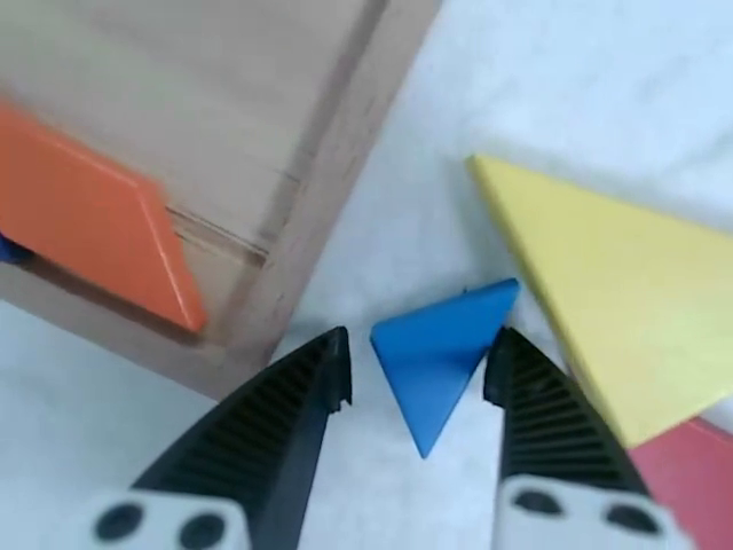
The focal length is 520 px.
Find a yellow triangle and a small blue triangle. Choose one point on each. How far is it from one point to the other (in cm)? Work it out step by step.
Yellow triangle: at (596, 298), depth ≈ 11.5 cm
Small blue triangle: at (441, 345), depth ≈ 12.5 cm
Offset across the image ≈ 3.5 cm
Depth offset = 12.5 - 11.5 = 1.0 cm
Straight-line distance = √(offset across the image² + depth offset²) = √(3.5² + 1.0²) = 3.6 cm
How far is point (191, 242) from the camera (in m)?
0.125
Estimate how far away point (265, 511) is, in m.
0.079
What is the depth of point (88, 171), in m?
0.117
